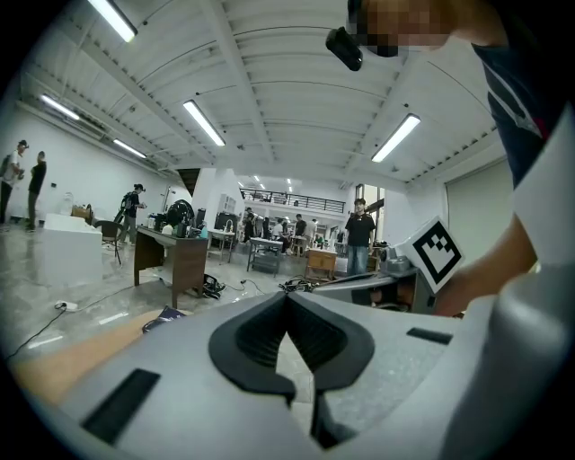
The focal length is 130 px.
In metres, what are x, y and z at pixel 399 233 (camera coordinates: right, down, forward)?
(3.391, 0.201, 3.327)

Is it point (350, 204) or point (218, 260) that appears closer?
point (218, 260)

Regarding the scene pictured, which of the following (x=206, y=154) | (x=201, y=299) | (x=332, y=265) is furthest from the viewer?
(x=206, y=154)

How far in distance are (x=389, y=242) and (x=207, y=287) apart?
485.9 cm

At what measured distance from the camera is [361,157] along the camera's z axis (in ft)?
7.844

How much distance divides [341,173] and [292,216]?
219.5 centimetres

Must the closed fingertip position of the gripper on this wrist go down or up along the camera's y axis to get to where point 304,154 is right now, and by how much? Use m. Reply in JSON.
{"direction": "up", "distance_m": 1.751}

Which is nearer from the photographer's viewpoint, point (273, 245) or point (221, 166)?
point (273, 245)

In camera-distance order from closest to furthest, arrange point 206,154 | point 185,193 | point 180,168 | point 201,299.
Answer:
1. point 201,299
2. point 206,154
3. point 180,168
4. point 185,193

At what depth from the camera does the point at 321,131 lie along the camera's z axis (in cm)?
212.3

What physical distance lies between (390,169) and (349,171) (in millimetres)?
1002

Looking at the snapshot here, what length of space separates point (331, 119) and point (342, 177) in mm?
1678

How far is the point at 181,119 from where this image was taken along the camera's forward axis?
6.276ft

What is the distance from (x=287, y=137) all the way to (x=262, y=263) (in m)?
2.842

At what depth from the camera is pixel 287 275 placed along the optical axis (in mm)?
3180

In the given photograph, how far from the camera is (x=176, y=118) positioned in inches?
72.40

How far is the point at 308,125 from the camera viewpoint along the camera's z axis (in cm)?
202.9

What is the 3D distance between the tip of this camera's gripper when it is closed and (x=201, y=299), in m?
1.793

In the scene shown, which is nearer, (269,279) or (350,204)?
(269,279)

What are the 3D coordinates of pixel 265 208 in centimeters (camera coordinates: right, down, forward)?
(-68.5, -61.9, 472.5)

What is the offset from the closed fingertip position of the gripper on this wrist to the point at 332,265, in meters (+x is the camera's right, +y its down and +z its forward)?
(1.037, 0.801, 2.697)

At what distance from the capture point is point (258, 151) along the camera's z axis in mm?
3068

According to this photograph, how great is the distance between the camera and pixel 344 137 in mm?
2146

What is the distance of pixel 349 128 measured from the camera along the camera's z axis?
6.216ft

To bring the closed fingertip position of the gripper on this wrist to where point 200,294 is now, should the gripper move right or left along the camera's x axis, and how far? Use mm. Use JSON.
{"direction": "left", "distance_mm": 1026}

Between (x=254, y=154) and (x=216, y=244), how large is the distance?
8.592ft

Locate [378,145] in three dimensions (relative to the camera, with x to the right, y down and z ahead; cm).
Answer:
(179.3, -154.2, 206.8)
